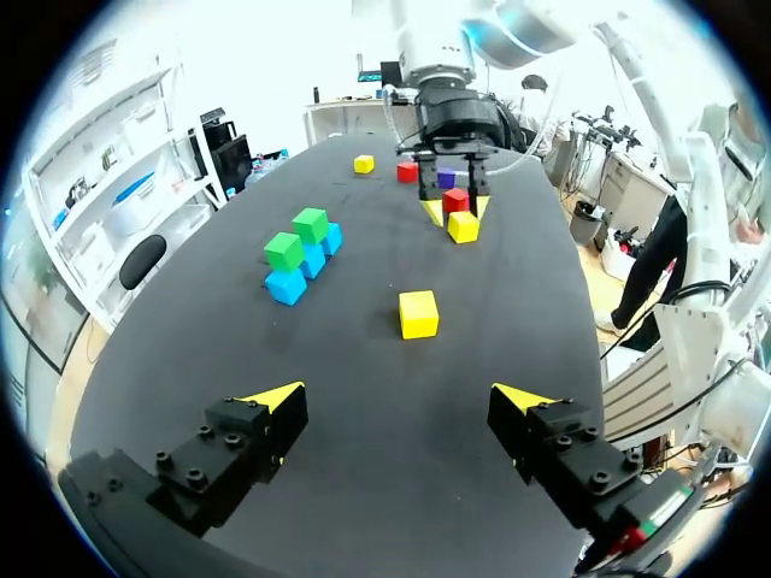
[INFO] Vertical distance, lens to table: 20.0 cm
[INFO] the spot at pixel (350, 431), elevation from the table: 0.0 cm
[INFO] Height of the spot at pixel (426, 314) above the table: 2.9 cm
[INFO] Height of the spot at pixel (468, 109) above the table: 16.9 cm
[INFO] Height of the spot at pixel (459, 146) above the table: 11.6 cm
